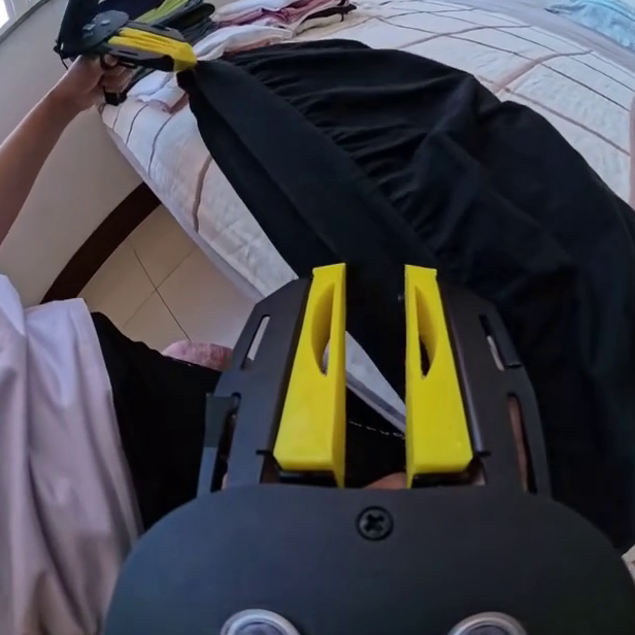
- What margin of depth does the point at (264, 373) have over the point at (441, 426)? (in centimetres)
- The point at (264, 373) is farther by 2.0 cm.
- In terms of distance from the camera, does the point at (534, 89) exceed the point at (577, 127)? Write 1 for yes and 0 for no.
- 1
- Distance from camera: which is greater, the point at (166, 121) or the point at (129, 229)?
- The point at (129, 229), it's more distant.
